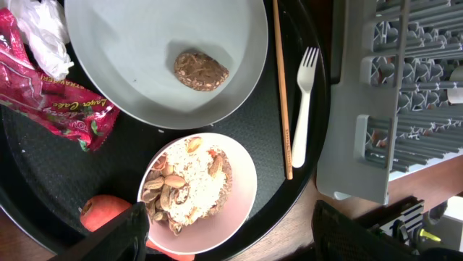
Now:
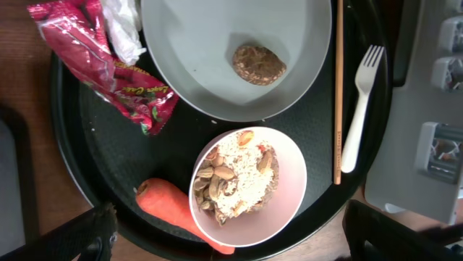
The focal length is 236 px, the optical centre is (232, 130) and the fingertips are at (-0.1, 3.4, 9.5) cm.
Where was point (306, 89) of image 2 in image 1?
[250, 92]
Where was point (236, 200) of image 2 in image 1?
[190, 207]
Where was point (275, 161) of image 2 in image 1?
[227, 164]
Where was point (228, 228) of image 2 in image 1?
[184, 236]
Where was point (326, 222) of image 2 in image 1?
[283, 216]
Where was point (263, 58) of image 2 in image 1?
[203, 65]
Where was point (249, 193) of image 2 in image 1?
[203, 198]
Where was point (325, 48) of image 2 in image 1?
[264, 52]
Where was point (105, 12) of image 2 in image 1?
[20, 25]
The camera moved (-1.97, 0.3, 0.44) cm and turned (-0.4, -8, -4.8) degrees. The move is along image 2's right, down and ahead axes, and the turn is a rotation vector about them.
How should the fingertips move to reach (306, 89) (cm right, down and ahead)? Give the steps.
In image 1: (250, 92)
Lens distortion: small
Without the rotation = (250, 92) rotated by (0.4, 8, 4.8) degrees = (287, 93)
Disparity in x = 287 - 306 = -19 px
Pixels from centre = 287 - 232 = 55 px
Depth = (focal length * move right - pixels from centre * move ahead) / disparity = (236 * (-1.97) - 55 * 0.44) / (-19) = (-464.92 - 24.2) / (-19) = -489.12 / (-19) = 25.7 cm
Right of the camera = (x - centre x) * depth / focal length = (306 - 232) * 25.7 / 236 = 8.1 cm
Down from the camera = (y - centre y) * depth / focal length = (89 - 130) * 25.7 / 236 = -4.5 cm
From the fingertips = (right, down, depth) - fingertips = (8.1, -4.5, 25.7) - (-0.1, 3.4, 9.5) = (8.2, -7.9, 16.2) cm
Between the fingers? no
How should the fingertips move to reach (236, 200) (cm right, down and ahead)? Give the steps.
In image 1: (190, 207)
Lens distortion: small
Without the rotation = (190, 207) rotated by (0.4, 8, 4.8) degrees = (217, 202)
Disparity in x = 217 - 236 = -19 px
Pixels from centre = 217 - 232 = -15 px
Depth = (focal length * move right - pixels from centre * move ahead) / disparity = (236 * (-1.97) - (-15) * 0.44) / (-19) = (-464.92 - (-6.6)) / (-19) = -458.32 / (-19) = 24.1 cm
Right of the camera = (x - centre x) * depth / focal length = (236 - 232) * 24.1 / 236 = 0.4 cm
Down from the camera = (y - centre y) * depth / focal length = (200 - 130) * 24.1 / 236 = 7.1 cm
From the fingertips = (right, down, depth) - fingertips = (0.4, 7.1, 24.1) - (-0.1, 3.4, 9.5) = (0.5, 3.7, 14.6) cm
Between the fingers? no
